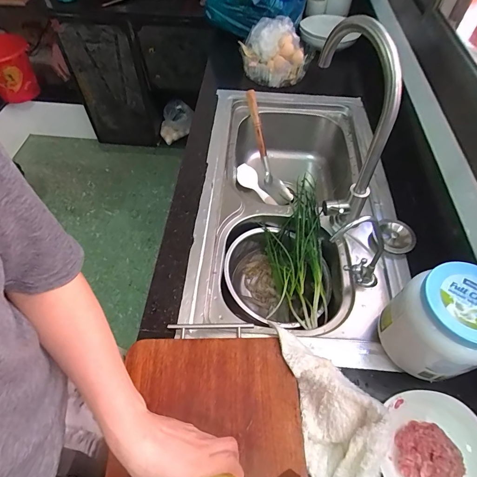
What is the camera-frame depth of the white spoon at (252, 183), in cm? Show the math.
Opposite edges: (243, 163), (269, 204)
Actual size parallel to the image plane ≈ 15.0 cm
Apparent size = √((269 − 243)² + (204 − 163)²) = 49 px
Focal length ≈ 320 px
Distance from the camera = focal length × actual size / apparent size = 320 × 15.0 / 49 = 98.0 cm
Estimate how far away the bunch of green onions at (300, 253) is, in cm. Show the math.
Opposite edges: (305, 175), (312, 329)
Actual size parallel to the image plane ≈ 36.5 cm
Apparent size = √((312 − 305)² + (329 − 175)²) = 154 px
Distance from the camera = focal length × actual size / apparent size = 320 × 36.5 / 154 = 75.8 cm
